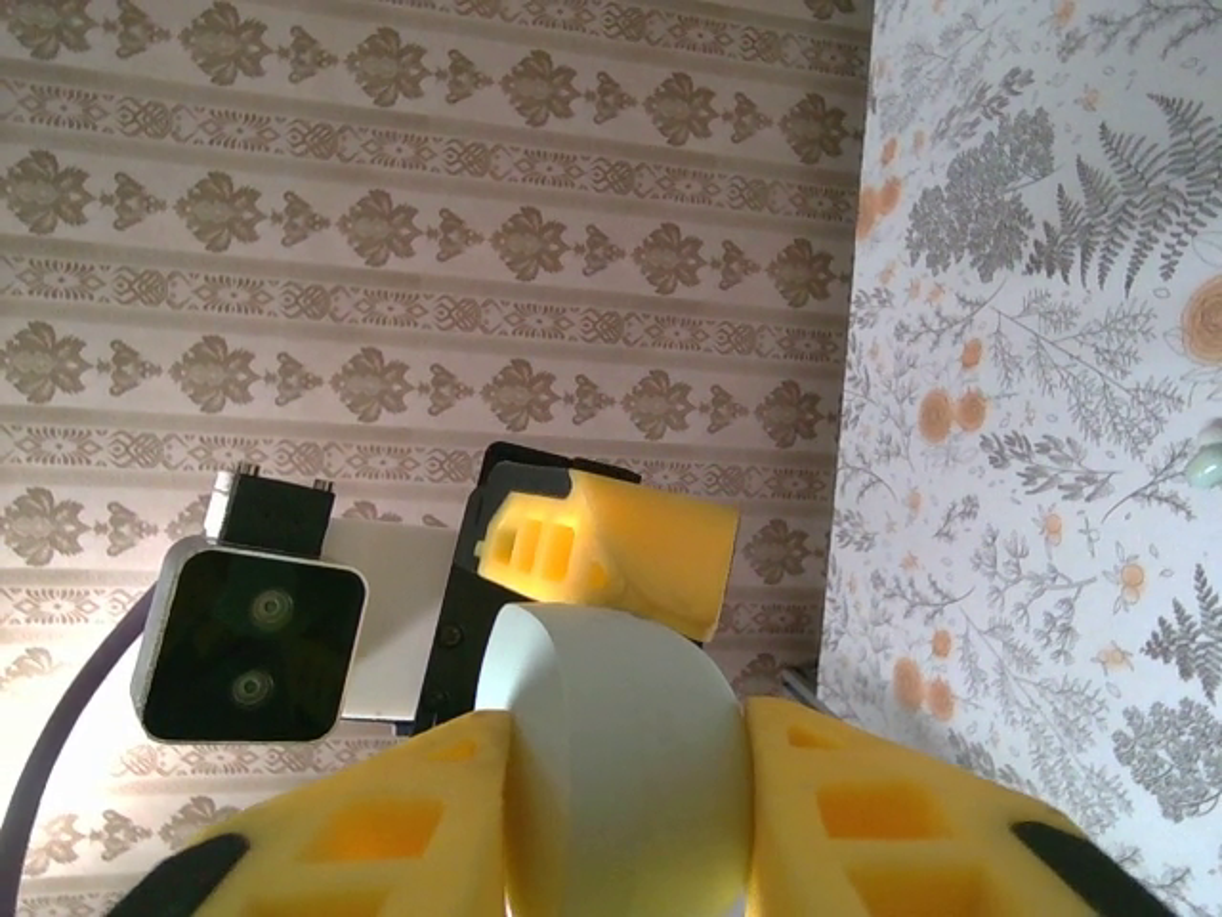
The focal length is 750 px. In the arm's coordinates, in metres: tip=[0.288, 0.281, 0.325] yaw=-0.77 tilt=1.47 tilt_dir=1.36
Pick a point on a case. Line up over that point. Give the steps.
Case: at (611, 767)
Spot straight below the gripper: right of the picture
Error right in the picture ≈ 0.015 m (measured parallel to the ground, though from here the point appears left of the landing spot)
Error up in the picture ≈ -0.005 m
Picture right, in the arm's axes = (cos(yaw), sin(yaw)) = (cos(-0.77), sin(-0.77)) = (0.718, -0.696)
Picture up, in the arm's axes = (-sin(yaw), cos(yaw)) = (0.696, 0.718)
Move = error right × picture right + error up × picture up = 0.015 × (0.718, -0.696) + (-0.005) × (0.696, 0.718) = (0.007, -0.014) m
New position = tip + move = (0.288, 0.281) + (0.007, -0.014) = (0.295, 0.267) m
Distance to move = √(0.007² + (-0.014)²) = 0.016 m
Already lined up (within 0.02 m)? 0.016 < 0.02, so yes
